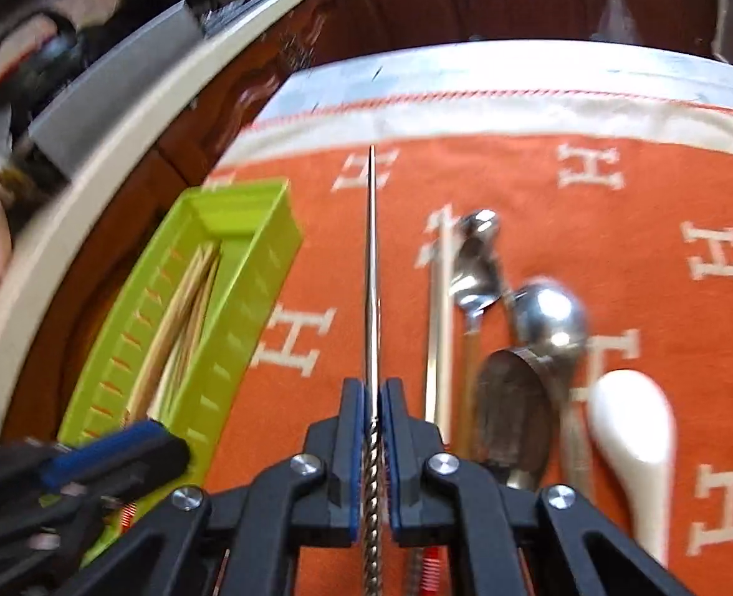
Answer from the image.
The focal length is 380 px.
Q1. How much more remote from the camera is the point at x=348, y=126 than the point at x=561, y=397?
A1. 19.0 cm

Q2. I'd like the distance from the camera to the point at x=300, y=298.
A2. 24.8 cm

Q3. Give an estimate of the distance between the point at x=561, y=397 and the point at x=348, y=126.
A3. 30.5 cm

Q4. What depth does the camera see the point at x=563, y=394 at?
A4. 15.4 cm

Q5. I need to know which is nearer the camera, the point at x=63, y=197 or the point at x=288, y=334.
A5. the point at x=288, y=334

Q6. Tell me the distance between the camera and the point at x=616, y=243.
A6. 19.1 cm

